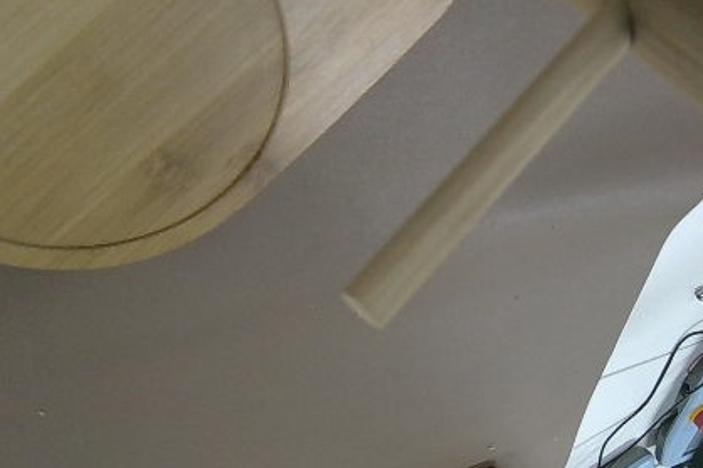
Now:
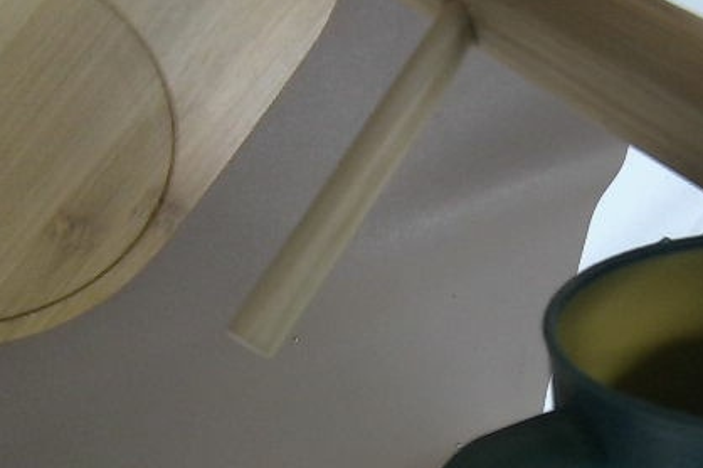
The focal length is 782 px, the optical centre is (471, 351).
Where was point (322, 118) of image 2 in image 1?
[427, 98]
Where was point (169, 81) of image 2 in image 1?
[289, 37]
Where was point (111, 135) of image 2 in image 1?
[224, 82]
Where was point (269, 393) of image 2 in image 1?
[322, 364]
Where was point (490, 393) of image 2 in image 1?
[531, 400]
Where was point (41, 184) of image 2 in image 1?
[147, 119]
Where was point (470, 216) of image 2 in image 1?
[548, 220]
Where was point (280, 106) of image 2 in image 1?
[389, 80]
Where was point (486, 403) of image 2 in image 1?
[526, 409]
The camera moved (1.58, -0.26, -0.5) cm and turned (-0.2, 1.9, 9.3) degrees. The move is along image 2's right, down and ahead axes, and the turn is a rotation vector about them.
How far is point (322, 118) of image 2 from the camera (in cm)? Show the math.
In image 1: (427, 98)
Lens distortion: small
Corrected for the turn = (427, 98) rotated by (0.2, -1.9, -9.3) degrees = (360, 107)
Parallax in x = 360 - 322 = 38 px
Pixels from centre = 360 - 471 = -111 px
Depth = (focal length * move right - pixels from centre * move ahead) / parallax = (782 * 1.58 - (-111) * (-0.5)) / 38 = (1235.56 - 55.5) / 38 = 1180.06 / 38 = 31.1 cm
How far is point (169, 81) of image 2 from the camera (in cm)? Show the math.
In image 1: (289, 37)
Lens distortion: small
Corrected for the turn = (289, 37) rotated by (0.2, -1.9, -9.3) degrees = (212, 67)
Parallax in x = 212 - 169 = 43 px
Pixels from centre = 212 - 471 = -259 px
Depth = (focal length * move right - pixels from centre * move ahead) / parallax = (782 * 1.58 - (-259) * (-0.5)) / 43 = (1235.56 - 129.5) / 43 = 1106.06 / 43 = 25.7 cm
